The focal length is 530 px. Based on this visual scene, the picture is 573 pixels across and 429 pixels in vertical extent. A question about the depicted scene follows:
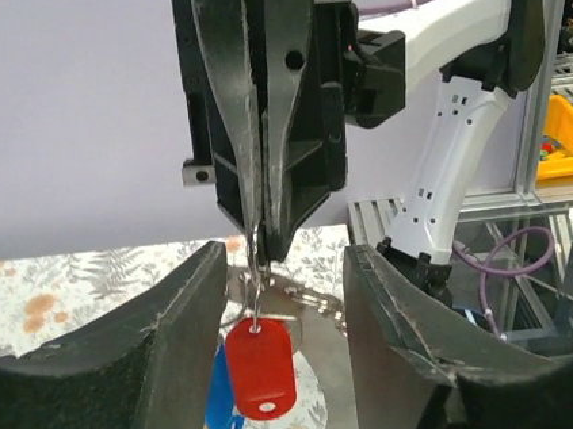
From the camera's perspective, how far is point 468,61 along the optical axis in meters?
0.524

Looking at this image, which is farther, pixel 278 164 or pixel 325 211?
pixel 325 211

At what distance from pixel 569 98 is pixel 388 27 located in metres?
0.963

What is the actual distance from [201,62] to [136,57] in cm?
58.5

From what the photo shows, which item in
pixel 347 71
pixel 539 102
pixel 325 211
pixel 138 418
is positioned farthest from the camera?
pixel 325 211

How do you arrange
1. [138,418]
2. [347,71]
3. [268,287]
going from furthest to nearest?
[347,71] → [268,287] → [138,418]

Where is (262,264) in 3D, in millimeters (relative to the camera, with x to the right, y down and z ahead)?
(-8, 16, 173)

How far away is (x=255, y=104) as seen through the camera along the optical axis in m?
0.198

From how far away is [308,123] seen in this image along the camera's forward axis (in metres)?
0.232

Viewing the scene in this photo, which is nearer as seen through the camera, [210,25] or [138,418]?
[138,418]

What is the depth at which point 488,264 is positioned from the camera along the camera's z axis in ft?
2.453

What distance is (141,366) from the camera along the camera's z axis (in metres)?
0.069

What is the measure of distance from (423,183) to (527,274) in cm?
28.2

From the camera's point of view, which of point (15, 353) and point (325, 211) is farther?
point (325, 211)

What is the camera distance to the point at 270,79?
20.0 centimetres

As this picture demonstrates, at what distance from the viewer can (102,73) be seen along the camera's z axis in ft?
2.532

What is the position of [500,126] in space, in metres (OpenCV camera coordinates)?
(0.343, -0.142, 0.831)

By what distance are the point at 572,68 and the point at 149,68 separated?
3.422ft

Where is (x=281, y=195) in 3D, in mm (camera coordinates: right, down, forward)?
(-2, -7, 180)

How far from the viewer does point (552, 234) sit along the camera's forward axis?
0.782 m

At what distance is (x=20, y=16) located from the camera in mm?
723

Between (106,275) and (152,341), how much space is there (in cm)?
81.1

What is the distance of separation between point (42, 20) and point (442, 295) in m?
0.644
